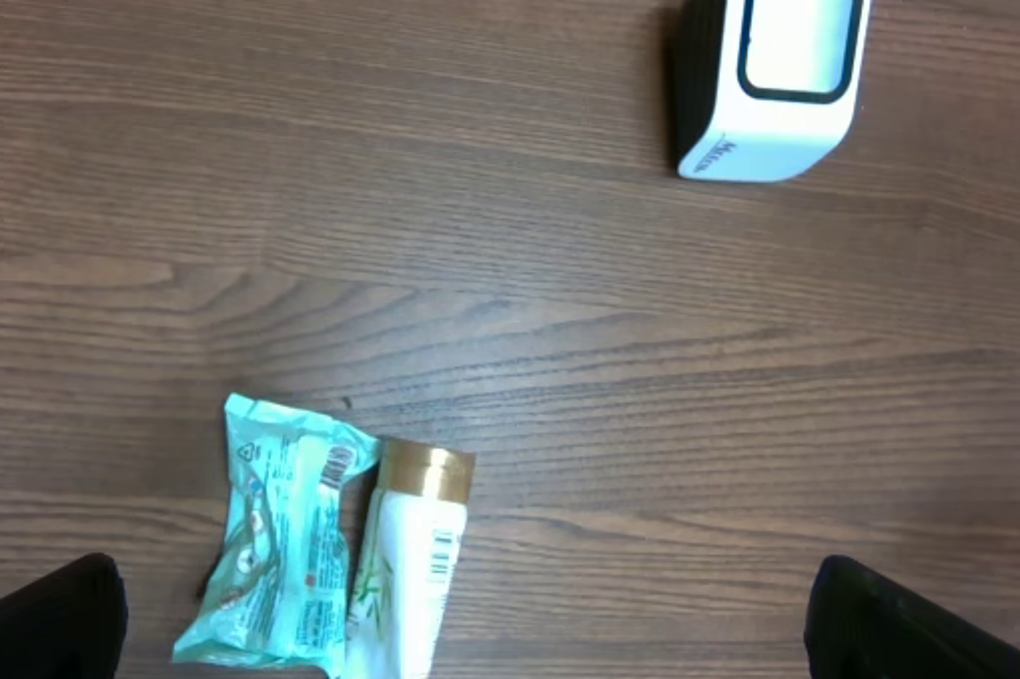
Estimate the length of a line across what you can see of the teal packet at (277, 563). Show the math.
Real size ≈ 12.5 cm
Edges: (255, 668), (309, 412)
Size in the image = √((309 − 255)² + (668 − 412)²) = 262 px
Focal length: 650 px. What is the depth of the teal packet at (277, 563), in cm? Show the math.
Depth = focal length × real size / size in the image = 650 × 12.5 / 262 = 31.0 cm
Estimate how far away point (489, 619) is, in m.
0.357
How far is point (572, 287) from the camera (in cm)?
39.0
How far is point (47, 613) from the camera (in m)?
0.075
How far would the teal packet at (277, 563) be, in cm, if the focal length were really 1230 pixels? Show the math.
Depth = focal length × real size / size in the image = 1230 × 12.5 / 262 = 58.7 cm
